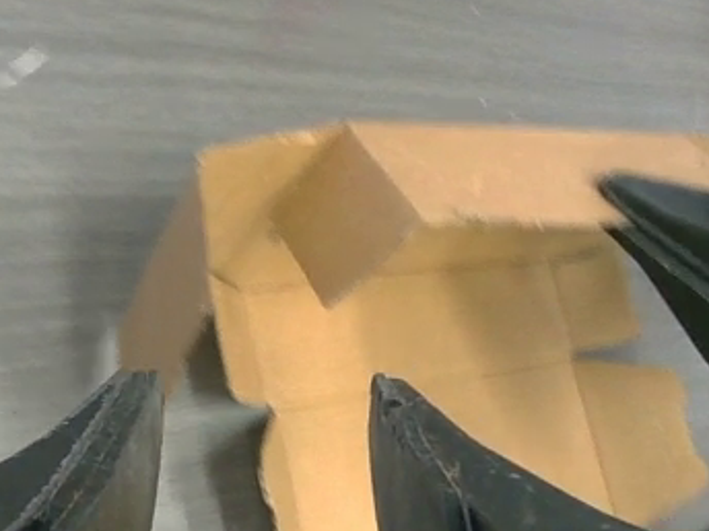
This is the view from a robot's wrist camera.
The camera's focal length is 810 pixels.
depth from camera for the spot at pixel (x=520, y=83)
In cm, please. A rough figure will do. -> Roughly 45 cm.
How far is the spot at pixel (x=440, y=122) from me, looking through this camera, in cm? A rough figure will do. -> Roughly 41 cm.
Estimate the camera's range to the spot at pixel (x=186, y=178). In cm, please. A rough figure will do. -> Roughly 31 cm.
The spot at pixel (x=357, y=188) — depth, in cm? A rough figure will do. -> Roughly 25 cm.
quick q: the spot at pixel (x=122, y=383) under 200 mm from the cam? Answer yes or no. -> Yes.
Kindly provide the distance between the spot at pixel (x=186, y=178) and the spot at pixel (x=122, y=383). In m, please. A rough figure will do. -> Roughly 0.19 m.
